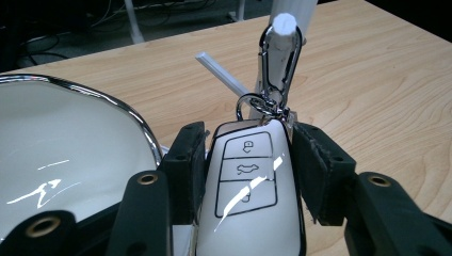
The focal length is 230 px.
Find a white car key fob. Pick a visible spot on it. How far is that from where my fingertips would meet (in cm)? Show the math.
Where the fingertips would meet: pixel (245, 143), depth ≈ 11.4 cm
White car key fob: pixel (252, 217), depth ≈ 7.9 cm
Ahead = object depth - fingertip depth = 7.9 - 11.4 = -3.5 cm
Right of the fingertips ≈ -0.1 cm
Down from the fingertips ≈ 2.3 cm
Distance = √(ahead² + right² + down²) = √((-3.5)² + (-0.1)² + 2.3²) = 4.2 cm
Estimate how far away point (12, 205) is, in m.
0.146
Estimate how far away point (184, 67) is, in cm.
31.8
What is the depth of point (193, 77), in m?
0.306
